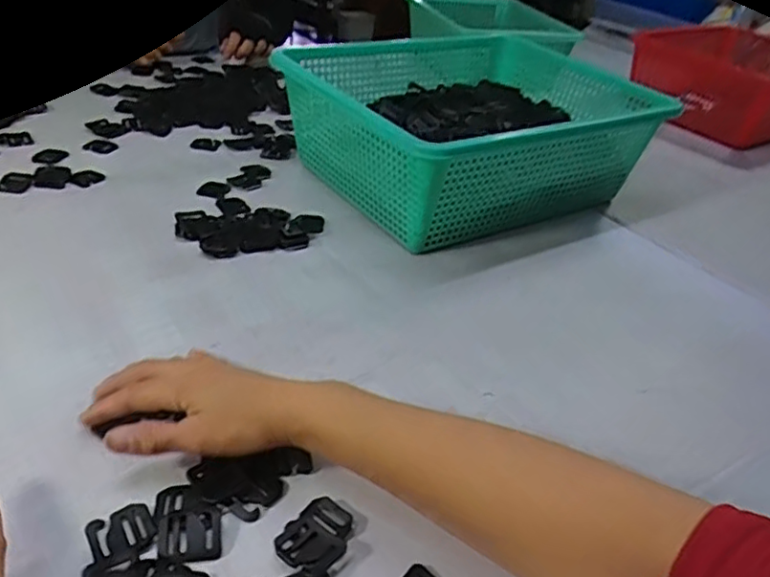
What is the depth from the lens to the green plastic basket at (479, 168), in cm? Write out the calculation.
Opposite edges: (294, 132), (682, 111)
Actual span parallel to the image plane ≈ 45.7 cm
Span in the image = √((682 − 294)² + (132 − 111)²) = 389 px
Focal length ≈ 630 px
Depth = focal length × actual span ÷ span in the image = 630 × 45.7 ÷ 389 = 74.0 cm
